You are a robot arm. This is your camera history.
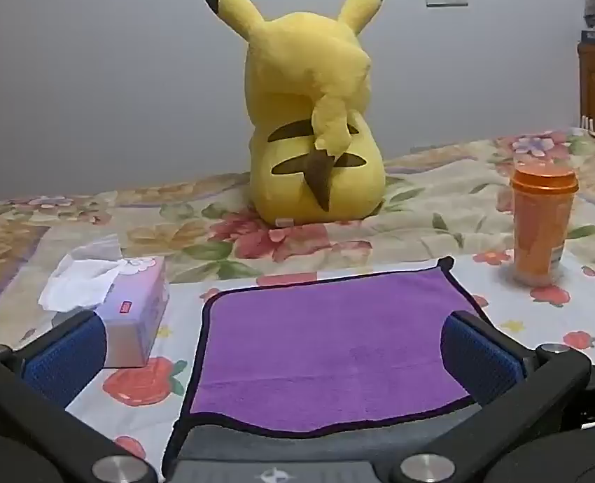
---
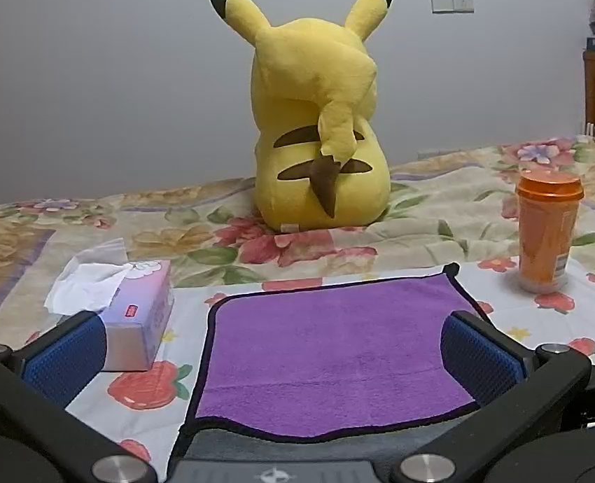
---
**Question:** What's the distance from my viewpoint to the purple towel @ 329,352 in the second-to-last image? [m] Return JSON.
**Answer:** {"answer_m": 0.481}

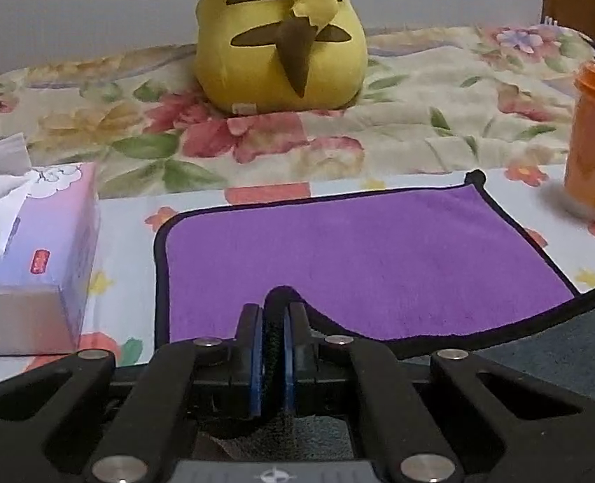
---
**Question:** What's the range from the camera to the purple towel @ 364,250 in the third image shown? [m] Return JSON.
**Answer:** {"answer_m": 0.381}

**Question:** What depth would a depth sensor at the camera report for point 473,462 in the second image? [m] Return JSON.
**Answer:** {"answer_m": 0.064}

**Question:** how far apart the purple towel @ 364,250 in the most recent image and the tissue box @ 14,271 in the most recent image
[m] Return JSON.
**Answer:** {"answer_m": 0.239}

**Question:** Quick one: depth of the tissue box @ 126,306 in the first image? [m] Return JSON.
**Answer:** {"answer_m": 0.479}

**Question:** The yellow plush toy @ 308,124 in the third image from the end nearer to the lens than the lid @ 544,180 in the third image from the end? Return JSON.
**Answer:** {"answer": false}

